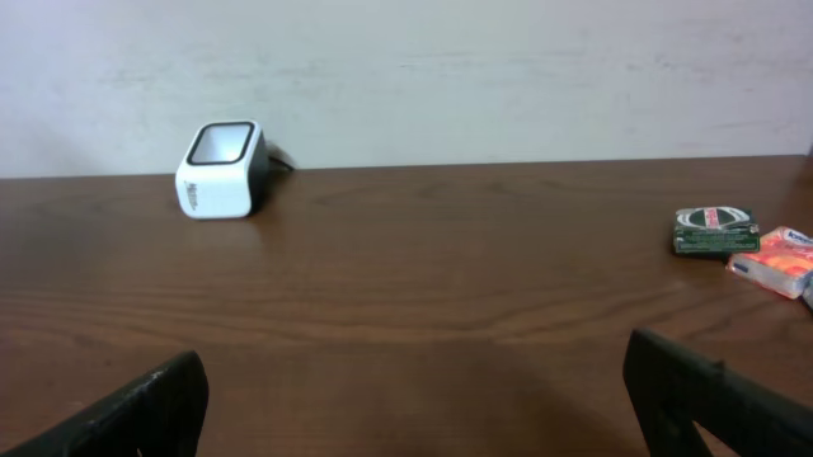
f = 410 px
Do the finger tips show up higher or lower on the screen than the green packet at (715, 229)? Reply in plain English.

In the photo, the finger tips appear lower than the green packet at (715, 229).

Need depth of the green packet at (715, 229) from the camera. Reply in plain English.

Close to 14.7 in.

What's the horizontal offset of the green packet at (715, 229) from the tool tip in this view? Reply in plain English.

Looks like 11.2 in to the right.

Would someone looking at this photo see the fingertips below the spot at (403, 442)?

No.

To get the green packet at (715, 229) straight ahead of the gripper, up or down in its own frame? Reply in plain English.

Move down.

